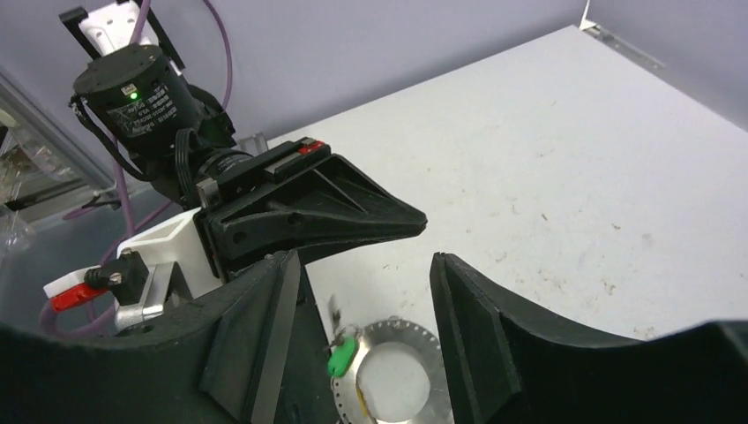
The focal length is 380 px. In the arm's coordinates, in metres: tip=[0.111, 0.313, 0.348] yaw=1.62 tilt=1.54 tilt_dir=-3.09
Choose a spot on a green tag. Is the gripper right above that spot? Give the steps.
Green tag: at (341, 358)
Where the gripper would land: (422, 421)
Error right in the picture ~ -0.093 m
Error up in the picture ~ 0.073 m
Picture right, in the arm's axes = (cos(yaw), sin(yaw)) = (cos(1.62), sin(1.62)) = (-0.049, 0.999)
Picture up, in the arm's axes = (-sin(yaw), cos(yaw)) = (-0.999, -0.049)
Move = error right * picture right + error up * picture up = -0.093 * (-0.049, 0.999) + 0.073 * (-0.999, -0.049) = (-0.068, -0.096) m
New position = tip + move = (0.111, 0.313) + (-0.068, -0.096) = (0.043, 0.217) m
Length of the move = sqrt((-0.068)**2 + (-0.096)**2) = 0.118 m
Lined up (within 0.02 m)? 0.118 >= 0.02, so no
